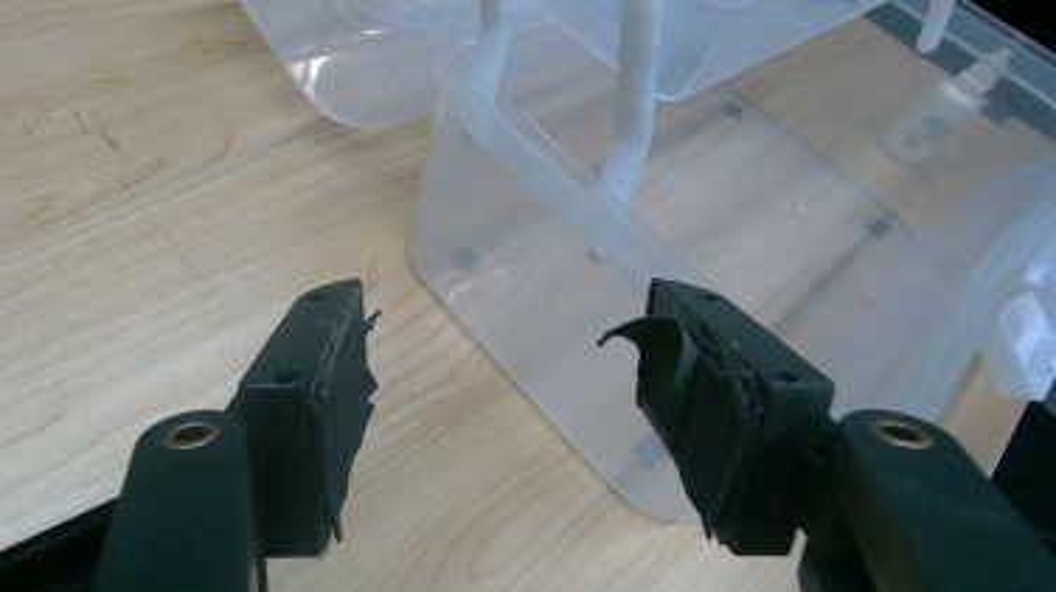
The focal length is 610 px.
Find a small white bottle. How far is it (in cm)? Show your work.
Position in the image: (922, 138)
Endpoints: (893, 156), (1008, 53)
Span in pixels = sqrt((1008 - 893)^2 + (156 - 53)^2) = 154 px
Actual span ≈ 9.9 cm
Distance from the camera = focal length * actual span / span in pixels = 610 * 9.9 / 154 = 39.2 cm
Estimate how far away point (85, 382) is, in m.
0.216
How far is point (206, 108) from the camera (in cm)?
30.1
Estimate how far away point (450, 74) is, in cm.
19.7
